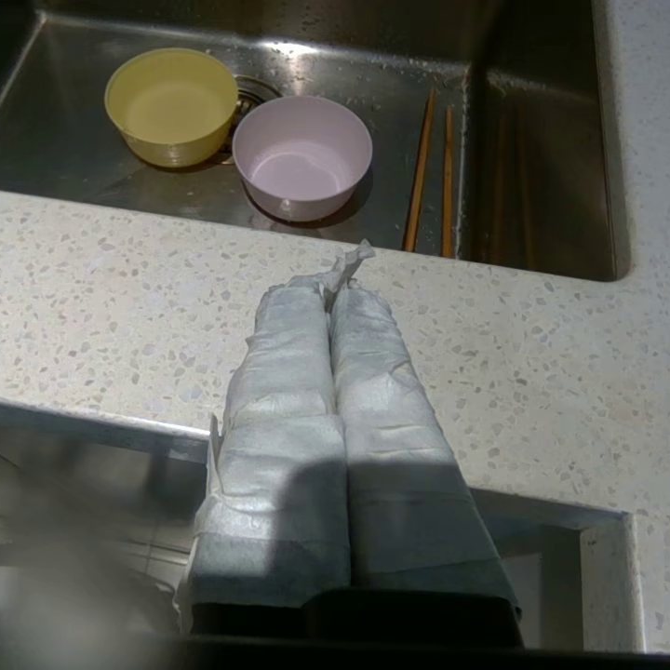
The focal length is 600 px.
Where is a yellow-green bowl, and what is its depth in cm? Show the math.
Location: (171, 101)
Edge pixels: (141, 53), (211, 157)
Size in the image = √((211 − 141)² + (157 − 53)²) = 125 px
Actual size ≈ 12.2 cm
Depth = focal length × actual size / size in the image = 600 × 12.2 / 125 = 58.6 cm
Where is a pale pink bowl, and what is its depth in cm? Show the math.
Location: (301, 154)
Edge pixels: (234, 158), (371, 158)
Size in the image = 371 − 234 = 137 px
Actual size ≈ 12.1 cm
Depth = focal length × actual size / size in the image = 600 × 12.1 / 137 = 53.0 cm
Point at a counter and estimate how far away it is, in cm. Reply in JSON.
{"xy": [39, 288], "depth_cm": 26.2}
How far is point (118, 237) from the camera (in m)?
0.273
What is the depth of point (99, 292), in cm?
26.0
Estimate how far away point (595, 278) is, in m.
0.283
